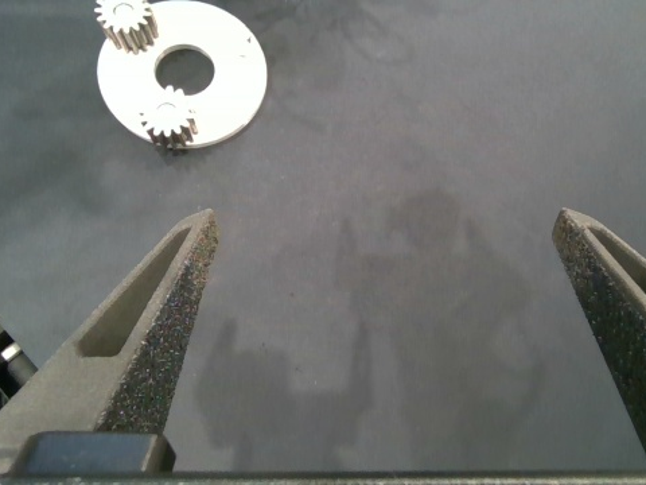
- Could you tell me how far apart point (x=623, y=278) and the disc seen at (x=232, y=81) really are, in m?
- Looks like 0.355 metres.
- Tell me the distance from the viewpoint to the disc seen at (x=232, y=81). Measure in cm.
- Around 38.1 centimetres.
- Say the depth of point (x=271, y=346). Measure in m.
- Approximately 0.345 metres.
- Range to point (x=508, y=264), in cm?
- It's roughly 38.0 centimetres from the lens.
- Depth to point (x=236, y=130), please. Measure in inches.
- About 14.7 inches from the camera.
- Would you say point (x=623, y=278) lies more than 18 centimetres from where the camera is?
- no
